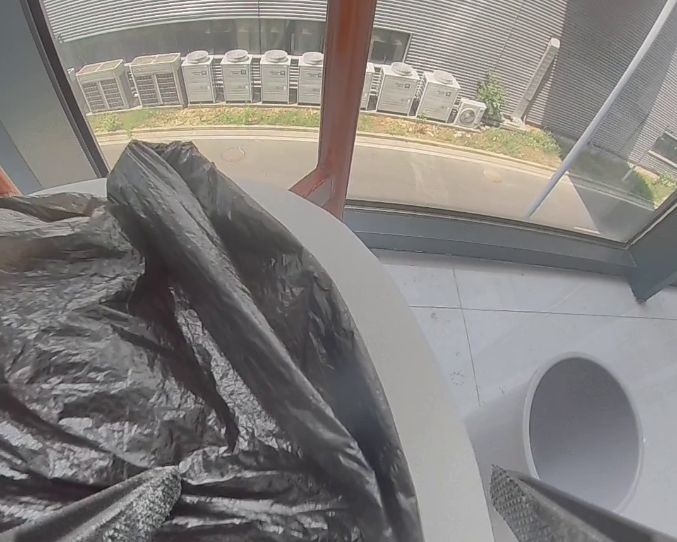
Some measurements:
* **estimated depth of pixel (448, 167):** 0.654 m
* **nearest to cam (pixel (569, 227)|pixel (552, 109)):** pixel (552, 109)
* **3D dist pixel (496, 307) to pixel (144, 196):** 0.724 m
* **which farther pixel (496, 307) or pixel (554, 141):** pixel (496, 307)
* **pixel (300, 215) camera range:** 0.188 m
* **pixel (144, 196) depth estimate:** 0.123 m
